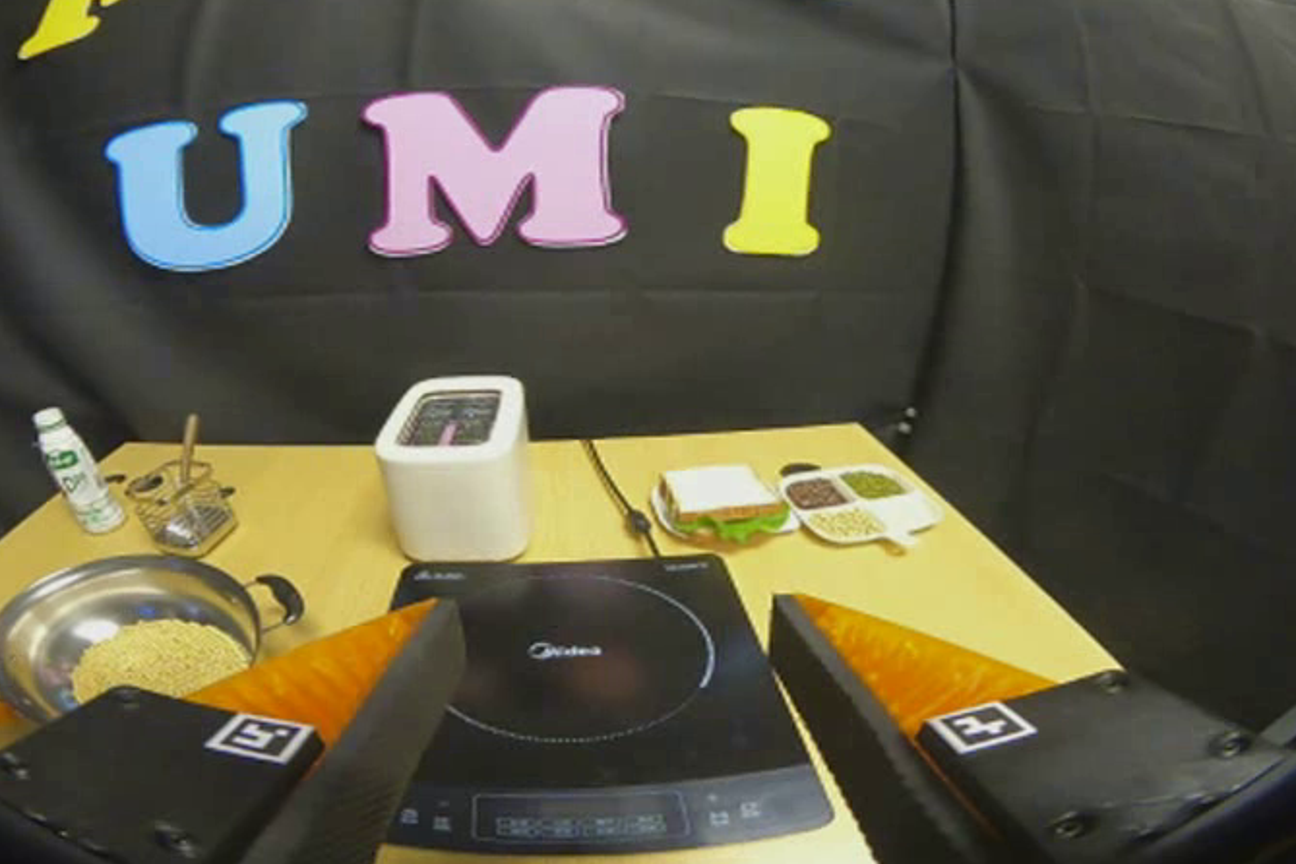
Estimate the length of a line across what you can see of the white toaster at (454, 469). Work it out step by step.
Real span: about 12.5 cm
Opposite edges: (382, 473), (529, 465)
Span in pixels = sqrt((529 - 382)^2 + (473 - 465)^2) = 147 px
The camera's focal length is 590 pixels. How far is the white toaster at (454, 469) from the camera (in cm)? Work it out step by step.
Depth = focal length * real span / span in pixels = 590 * 12.5 / 147 = 50.2 cm
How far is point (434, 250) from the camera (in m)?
0.739
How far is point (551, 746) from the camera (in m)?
0.279
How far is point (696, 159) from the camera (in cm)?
72.6
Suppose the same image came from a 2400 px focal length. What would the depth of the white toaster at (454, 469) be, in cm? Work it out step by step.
Depth = focal length * real span / span in pixels = 2400 * 12.5 / 147 = 204.1 cm
